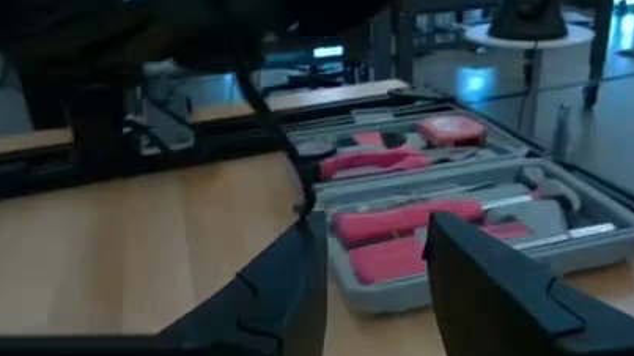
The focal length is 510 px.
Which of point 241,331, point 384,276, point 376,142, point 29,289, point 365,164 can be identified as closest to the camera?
point 241,331

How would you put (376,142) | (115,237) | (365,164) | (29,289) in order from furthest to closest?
(376,142), (365,164), (115,237), (29,289)

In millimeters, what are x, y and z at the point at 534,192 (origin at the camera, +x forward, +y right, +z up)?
(380, 162, -11)

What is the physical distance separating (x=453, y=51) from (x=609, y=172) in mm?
1797

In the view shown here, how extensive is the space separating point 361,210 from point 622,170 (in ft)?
6.857

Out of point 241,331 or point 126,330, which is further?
point 126,330

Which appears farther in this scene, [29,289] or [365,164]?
[365,164]

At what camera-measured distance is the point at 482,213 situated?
1.190ft

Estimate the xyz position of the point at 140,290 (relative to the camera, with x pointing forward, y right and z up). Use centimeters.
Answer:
(33.9, -11.4, -7.2)

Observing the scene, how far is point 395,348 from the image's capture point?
0.280m

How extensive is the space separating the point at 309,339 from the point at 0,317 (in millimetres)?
318

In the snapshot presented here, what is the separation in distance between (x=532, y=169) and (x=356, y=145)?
0.156 meters

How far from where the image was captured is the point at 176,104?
54.6 centimetres

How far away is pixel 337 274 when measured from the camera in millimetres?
306

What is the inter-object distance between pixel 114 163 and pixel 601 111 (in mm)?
2810

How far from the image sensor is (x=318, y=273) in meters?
0.087

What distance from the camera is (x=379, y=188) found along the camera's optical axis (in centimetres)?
39.1

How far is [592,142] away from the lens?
2.341 meters

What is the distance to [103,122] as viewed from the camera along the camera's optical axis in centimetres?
47.2

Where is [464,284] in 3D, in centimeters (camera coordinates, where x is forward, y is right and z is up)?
(8.2, 2.4, -1.7)

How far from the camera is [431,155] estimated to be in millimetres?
451

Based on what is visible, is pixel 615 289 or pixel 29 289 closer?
pixel 615 289

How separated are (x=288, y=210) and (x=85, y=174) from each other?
0.207m
